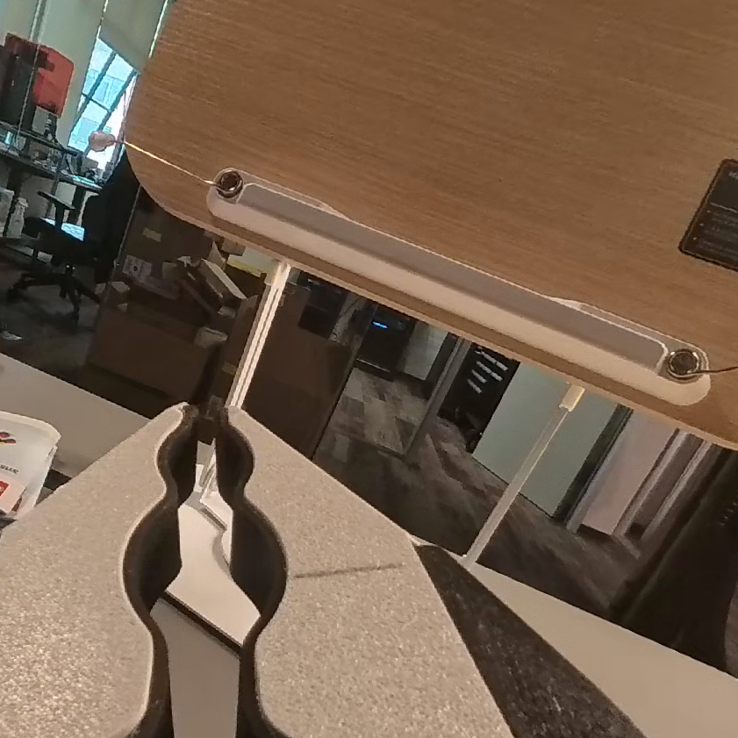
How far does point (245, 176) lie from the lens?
31.2 cm

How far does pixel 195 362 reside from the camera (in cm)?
279.1

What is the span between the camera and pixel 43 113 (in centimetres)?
489.4

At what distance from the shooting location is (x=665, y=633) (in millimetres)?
2772

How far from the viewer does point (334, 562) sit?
0.092 metres

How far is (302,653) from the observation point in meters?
0.076

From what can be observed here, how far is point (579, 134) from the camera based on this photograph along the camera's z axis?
1.092 ft
